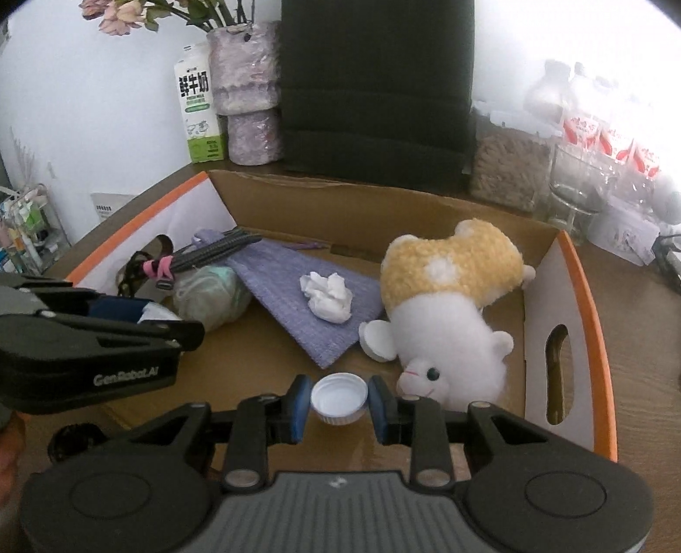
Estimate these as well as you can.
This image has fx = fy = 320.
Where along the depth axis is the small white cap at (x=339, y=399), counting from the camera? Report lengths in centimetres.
13.9 cm.
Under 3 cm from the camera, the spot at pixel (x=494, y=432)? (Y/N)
N.
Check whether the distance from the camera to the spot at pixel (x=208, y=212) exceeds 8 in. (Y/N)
Y.
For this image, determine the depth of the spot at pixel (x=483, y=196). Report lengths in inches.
15.5 in.
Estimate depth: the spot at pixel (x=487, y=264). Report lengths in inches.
7.5 in.
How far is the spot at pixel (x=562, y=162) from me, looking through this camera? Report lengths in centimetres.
32.4 cm.
